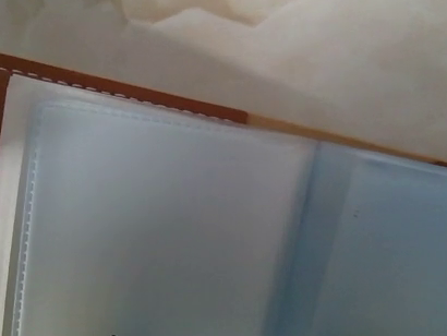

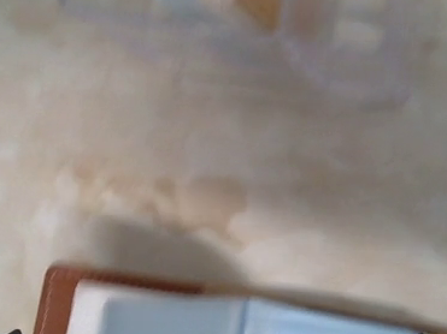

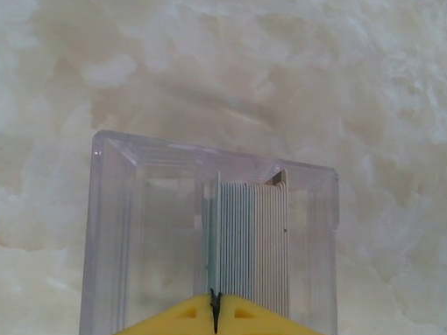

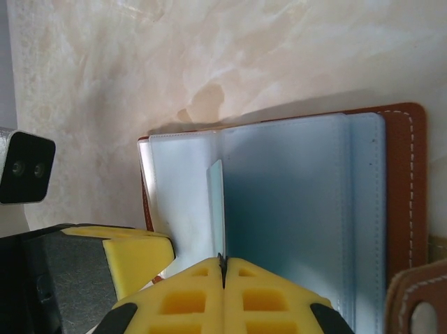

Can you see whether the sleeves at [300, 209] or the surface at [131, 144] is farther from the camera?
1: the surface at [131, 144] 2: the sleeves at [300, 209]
1
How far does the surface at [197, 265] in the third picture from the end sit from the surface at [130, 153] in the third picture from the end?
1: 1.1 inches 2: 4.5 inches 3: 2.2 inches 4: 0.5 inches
3
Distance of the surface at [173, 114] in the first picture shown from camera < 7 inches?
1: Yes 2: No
1
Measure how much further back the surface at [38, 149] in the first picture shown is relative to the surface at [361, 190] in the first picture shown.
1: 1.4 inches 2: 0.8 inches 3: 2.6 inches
2
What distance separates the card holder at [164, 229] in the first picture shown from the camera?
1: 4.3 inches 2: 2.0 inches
1
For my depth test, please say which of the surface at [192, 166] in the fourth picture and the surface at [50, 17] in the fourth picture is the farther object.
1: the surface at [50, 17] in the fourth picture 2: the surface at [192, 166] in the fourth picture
1
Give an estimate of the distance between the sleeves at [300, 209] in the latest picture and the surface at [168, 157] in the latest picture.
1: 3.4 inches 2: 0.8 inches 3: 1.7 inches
1
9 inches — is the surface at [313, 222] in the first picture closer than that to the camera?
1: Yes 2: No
1
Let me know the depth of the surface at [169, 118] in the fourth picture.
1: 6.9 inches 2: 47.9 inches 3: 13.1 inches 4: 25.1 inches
1
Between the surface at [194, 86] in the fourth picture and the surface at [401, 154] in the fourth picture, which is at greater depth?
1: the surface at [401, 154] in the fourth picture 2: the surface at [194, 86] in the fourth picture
2
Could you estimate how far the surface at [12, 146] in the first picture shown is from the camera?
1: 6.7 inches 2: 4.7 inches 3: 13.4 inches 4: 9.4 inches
2
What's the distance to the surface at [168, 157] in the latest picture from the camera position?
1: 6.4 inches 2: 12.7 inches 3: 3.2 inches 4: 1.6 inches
1
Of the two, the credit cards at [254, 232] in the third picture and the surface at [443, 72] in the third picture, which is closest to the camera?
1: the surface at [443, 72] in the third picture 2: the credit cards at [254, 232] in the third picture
2
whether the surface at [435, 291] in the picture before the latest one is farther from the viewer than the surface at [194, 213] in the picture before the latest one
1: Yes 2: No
1
